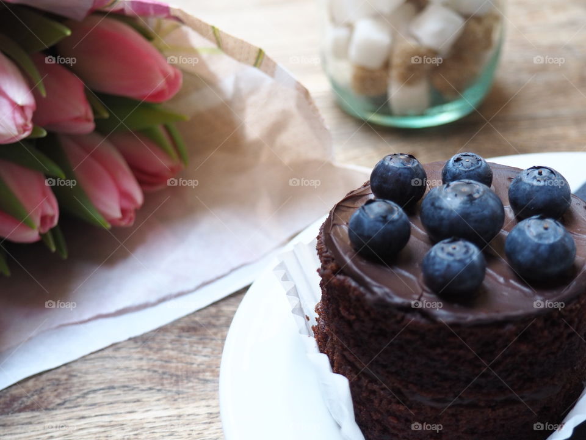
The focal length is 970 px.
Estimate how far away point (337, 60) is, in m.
0.337
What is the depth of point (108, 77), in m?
0.296
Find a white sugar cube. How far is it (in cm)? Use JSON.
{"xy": [437, 27], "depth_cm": 31.2}
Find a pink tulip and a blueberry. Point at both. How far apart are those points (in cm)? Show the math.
Pink tulip: pixel (119, 60), depth: about 29.6 cm
Blueberry: pixel (463, 212), depth: about 23.0 cm
Gap in the image plane: about 10.4 cm
Depth gap = 29.6 - 23.0 = 6.6 cm
Straight-line distance = sqrt(gap in the image plane^2 + depth gap^2) = sqrt(10.4^2 + 6.6^2) = 12.3 cm
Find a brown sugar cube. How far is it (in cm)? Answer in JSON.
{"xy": [456, 73], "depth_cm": 32.7}
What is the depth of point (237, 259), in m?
0.310
